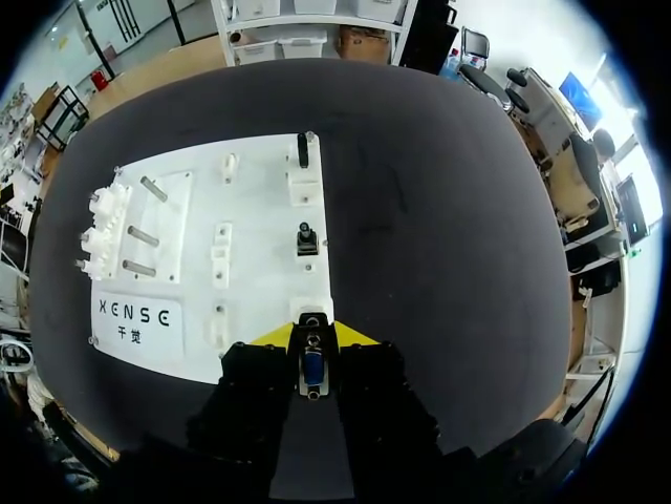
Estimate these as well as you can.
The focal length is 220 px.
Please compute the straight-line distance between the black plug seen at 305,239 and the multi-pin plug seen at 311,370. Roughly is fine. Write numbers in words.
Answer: ten centimetres
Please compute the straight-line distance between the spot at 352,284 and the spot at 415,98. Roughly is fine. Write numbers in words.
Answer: thirty-one centimetres
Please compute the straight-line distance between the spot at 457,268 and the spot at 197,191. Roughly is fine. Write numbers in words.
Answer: twenty-eight centimetres
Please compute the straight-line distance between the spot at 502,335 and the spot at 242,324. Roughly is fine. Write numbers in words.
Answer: twenty-eight centimetres
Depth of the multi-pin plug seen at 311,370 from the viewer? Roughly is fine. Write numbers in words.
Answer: nine centimetres
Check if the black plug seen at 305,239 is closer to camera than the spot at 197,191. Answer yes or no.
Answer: yes
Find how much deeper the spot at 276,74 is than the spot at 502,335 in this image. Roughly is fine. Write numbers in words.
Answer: nine centimetres
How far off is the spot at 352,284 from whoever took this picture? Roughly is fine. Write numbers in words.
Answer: nineteen centimetres
